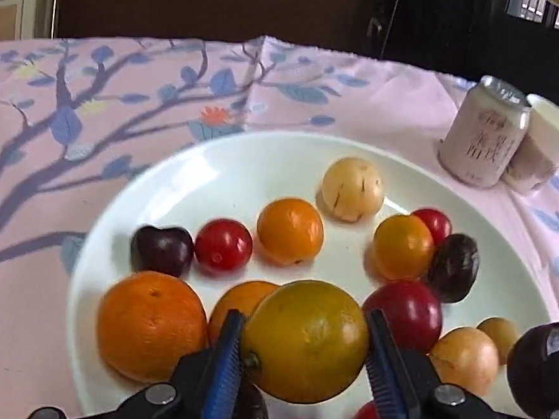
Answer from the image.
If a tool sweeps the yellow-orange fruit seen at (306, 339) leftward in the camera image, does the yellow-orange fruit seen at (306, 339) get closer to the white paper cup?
no

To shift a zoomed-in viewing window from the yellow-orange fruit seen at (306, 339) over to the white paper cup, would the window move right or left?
right

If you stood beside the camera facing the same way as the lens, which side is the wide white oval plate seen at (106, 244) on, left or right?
left

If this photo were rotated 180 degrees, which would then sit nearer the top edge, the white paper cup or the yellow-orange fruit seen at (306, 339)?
the yellow-orange fruit

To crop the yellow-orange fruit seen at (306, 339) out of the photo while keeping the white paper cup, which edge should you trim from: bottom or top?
bottom

